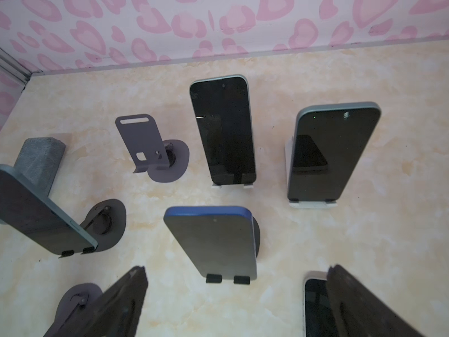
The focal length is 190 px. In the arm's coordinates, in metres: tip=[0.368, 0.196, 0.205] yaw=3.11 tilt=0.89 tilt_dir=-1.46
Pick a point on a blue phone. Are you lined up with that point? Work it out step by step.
Blue phone: at (211, 230)
Going straight down, the gripper lands at: (254, 267)
Offset right in the picture ≈ -0.029 m
Offset up in the picture ≈ 0.027 m
Picture right, in the arm's axes = (cos(yaw), sin(yaw)) = (cos(3.11), sin(3.11)) = (-1.000, 0.032)
Picture up, in the arm's axes = (-sin(yaw), cos(yaw)) = (-0.032, -1.000)
Move = offset right · picture right + offset up · picture up = -0.029 · (-1.000, 0.032) + 0.027 · (-0.032, -1.000) = (0.028, -0.028) m
Target = tip + move = (0.368, 0.196) + (0.028, -0.028) = (0.396, 0.168) m
Length of the move = √(0.028² + (-0.028)²) = 0.040 m
Lined up (within 0.02 m)? 0.040 ≥ 0.02, so no
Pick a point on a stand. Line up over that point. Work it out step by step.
Stand: at (158, 157)
Going straight down, the gripper lands at: (254, 267)
Offset right in the picture ≈ -0.146 m
Offset up in the picture ≈ 0.142 m
Picture right, in the arm's axes = (cos(yaw), sin(yaw)) = (cos(3.11), sin(3.11)) = (-1.000, 0.032)
Picture up, in the arm's axes = (-sin(yaw), cos(yaw)) = (-0.032, -1.000)
Move = offset right · picture right + offset up · picture up = -0.146 · (-1.000, 0.032) + 0.142 · (-0.032, -1.000) = (0.141, -0.147) m
Target = tip + move = (0.368, 0.196) + (0.141, -0.147) = (0.509, 0.049) m
Length of the move = √(0.141² + (-0.147)²) = 0.204 m
Lined up before moving (within 0.02 m)? 0.204 ≥ 0.02, so no
